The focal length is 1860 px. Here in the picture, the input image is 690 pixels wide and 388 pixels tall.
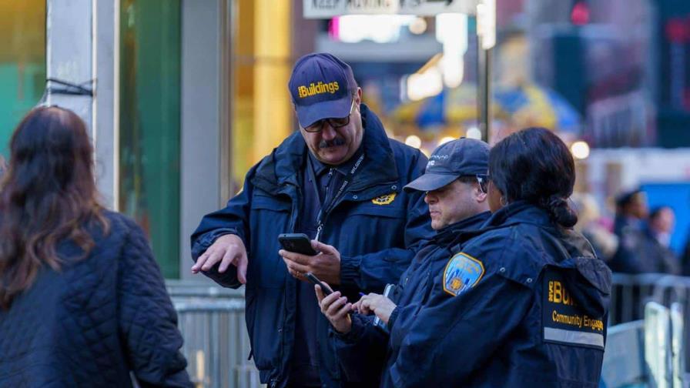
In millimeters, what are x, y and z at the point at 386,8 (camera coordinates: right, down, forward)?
(221, -975, 9793)

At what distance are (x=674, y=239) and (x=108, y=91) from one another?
1109 inches

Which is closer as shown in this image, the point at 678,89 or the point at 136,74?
the point at 136,74

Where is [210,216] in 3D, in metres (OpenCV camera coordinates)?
(-0.53, 0.09, 7.27)

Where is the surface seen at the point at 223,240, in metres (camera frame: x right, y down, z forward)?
(-0.45, 0.17, 6.92)

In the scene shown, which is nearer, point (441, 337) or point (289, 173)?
point (441, 337)

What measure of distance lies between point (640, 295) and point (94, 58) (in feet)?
48.7

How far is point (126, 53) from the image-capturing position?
13.1 meters

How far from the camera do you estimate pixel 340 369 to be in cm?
675

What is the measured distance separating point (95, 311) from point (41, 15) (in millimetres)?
6037

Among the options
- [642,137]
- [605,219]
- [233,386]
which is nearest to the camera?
[233,386]

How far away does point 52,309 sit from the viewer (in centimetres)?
527

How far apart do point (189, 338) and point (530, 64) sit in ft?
138

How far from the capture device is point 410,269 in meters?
6.26

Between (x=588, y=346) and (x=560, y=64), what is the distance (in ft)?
162

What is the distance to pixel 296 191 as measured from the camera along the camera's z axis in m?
7.11

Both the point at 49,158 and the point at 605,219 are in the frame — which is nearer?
the point at 49,158

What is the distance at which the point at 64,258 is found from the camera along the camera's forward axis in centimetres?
533

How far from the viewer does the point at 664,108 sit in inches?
2087

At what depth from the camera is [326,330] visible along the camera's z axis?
694 cm

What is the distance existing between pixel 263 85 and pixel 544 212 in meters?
13.3

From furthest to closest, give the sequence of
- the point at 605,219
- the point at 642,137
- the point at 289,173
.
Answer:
the point at 642,137 > the point at 605,219 > the point at 289,173

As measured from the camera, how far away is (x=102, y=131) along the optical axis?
714 centimetres
